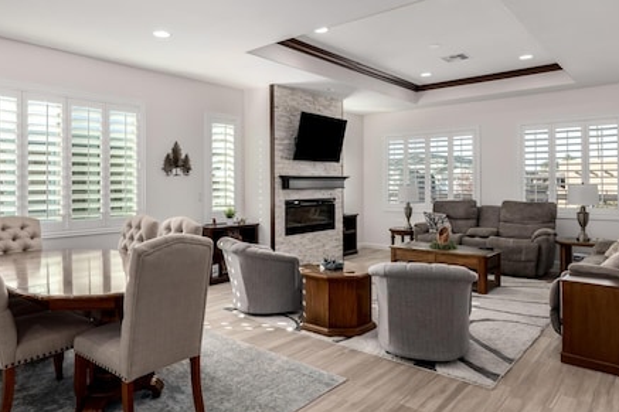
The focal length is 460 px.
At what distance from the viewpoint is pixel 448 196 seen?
8.12m

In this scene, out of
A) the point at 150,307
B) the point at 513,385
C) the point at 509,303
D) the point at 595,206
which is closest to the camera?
the point at 150,307

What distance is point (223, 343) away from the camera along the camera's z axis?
12.2 ft

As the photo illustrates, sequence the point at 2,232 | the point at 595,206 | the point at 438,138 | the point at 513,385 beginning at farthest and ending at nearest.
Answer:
the point at 438,138
the point at 595,206
the point at 2,232
the point at 513,385

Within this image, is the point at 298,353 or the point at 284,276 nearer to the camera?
the point at 298,353

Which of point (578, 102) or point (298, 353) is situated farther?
point (578, 102)

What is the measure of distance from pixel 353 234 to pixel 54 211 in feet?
17.6

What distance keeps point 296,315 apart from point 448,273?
69.8 inches

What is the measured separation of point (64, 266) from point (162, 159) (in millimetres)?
2630

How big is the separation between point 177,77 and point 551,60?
4.89 meters

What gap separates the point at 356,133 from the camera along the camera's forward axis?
8.99 meters

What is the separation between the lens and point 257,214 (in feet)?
20.9

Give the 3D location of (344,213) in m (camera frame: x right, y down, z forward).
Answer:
(0.66, 0.13, 8.82)

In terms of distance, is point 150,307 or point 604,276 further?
point 604,276

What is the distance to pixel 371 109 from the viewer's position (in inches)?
330

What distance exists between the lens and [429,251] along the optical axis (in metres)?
5.70

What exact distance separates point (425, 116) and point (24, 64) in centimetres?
635

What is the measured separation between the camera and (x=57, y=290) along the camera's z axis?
2.35 m

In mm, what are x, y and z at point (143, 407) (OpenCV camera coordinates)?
(-964, 1164, 2631)

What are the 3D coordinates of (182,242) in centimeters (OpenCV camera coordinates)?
(-64, 18, 226)

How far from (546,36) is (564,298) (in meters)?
2.49

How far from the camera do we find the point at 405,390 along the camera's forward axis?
2.95 meters

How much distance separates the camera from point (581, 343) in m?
3.36
